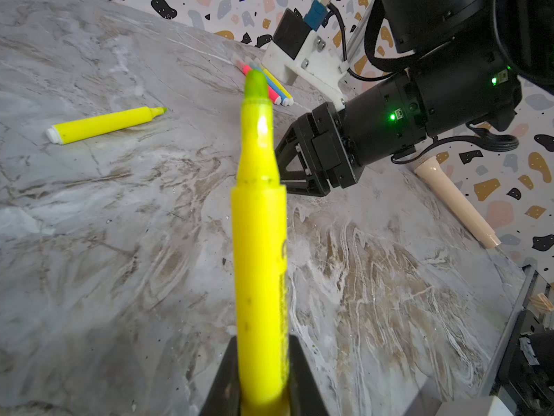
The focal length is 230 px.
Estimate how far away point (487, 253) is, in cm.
47.2
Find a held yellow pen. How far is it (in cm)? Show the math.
Position in the image: (259, 252)
Endpoints: (233, 243), (285, 242)
Size in the image = sqrt((285 - 233)^2 + (243 - 242)^2) = 52 px
Real size: about 1.3 cm
Distance from the camera = focal length * real size / size in the image = 230 * 1.3 / 52 = 5.8 cm
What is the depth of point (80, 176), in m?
0.20
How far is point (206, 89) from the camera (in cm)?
36.8
